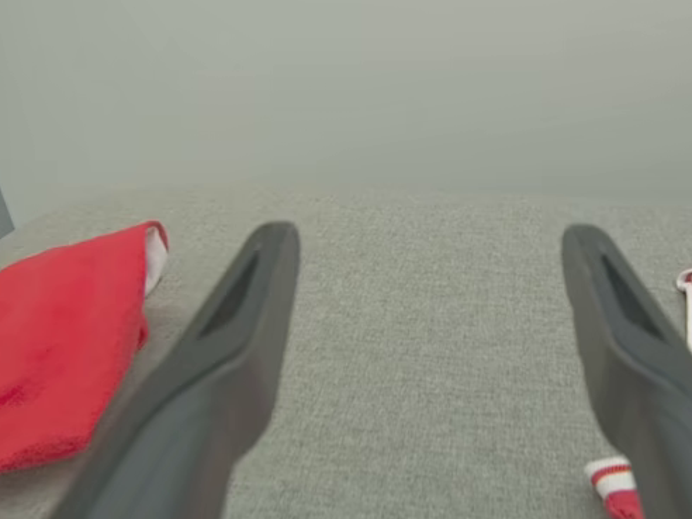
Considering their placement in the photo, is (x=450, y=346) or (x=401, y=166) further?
(x=401, y=166)

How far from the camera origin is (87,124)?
2.735 ft

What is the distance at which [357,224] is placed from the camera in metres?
0.402

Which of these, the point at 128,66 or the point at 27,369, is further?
the point at 128,66

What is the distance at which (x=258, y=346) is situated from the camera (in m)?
0.086

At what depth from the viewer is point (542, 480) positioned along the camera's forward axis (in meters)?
0.227

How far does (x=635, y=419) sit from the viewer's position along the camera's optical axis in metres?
0.076

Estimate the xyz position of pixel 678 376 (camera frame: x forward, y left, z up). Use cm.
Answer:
(7.4, -3.7, -1.3)

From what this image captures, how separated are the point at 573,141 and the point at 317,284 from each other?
422mm

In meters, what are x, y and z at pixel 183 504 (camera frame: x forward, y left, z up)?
(0.071, 0.015, -0.023)

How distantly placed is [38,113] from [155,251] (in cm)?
63.6

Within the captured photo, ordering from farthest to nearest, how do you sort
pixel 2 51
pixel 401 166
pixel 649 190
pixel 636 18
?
pixel 2 51 → pixel 401 166 → pixel 649 190 → pixel 636 18

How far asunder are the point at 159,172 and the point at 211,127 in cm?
9.7

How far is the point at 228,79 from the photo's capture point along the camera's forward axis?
747 millimetres

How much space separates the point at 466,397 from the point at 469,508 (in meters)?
0.049

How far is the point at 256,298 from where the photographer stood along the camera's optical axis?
9.0cm

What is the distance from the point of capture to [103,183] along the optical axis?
872mm

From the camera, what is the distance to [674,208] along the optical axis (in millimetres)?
383

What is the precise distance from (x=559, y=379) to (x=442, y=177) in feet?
1.586

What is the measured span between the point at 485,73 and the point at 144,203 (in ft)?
1.154

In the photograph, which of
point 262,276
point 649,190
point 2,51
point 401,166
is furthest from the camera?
point 2,51

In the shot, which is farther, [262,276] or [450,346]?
[450,346]

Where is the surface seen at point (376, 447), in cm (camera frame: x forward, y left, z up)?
(25.1, -1.2, -6.6)
